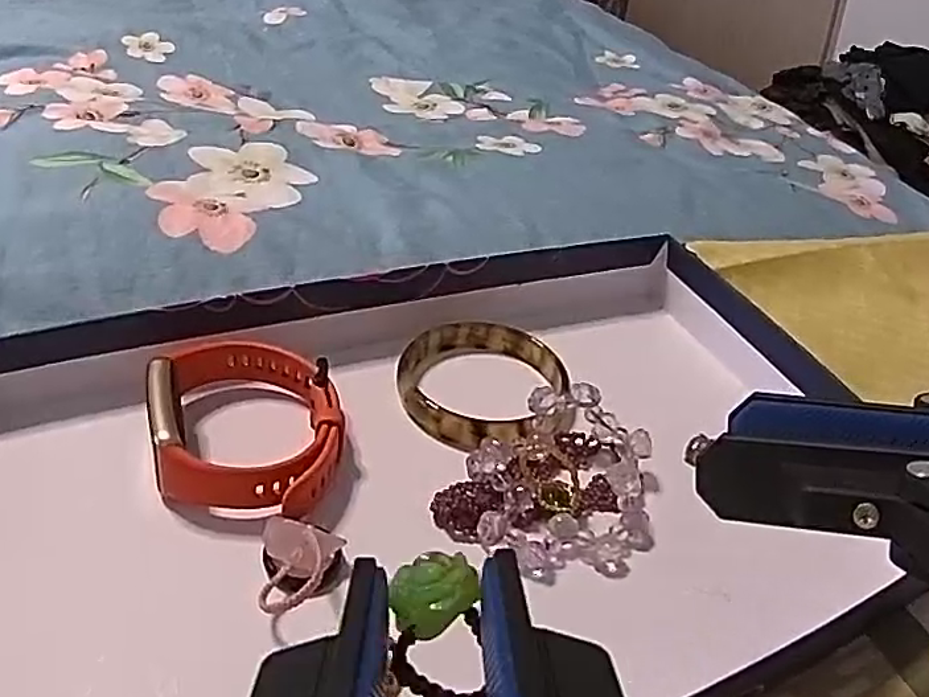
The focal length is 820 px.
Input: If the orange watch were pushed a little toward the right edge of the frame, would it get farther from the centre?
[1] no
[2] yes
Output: [1]
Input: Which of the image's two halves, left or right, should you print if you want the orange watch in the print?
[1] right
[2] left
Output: [2]
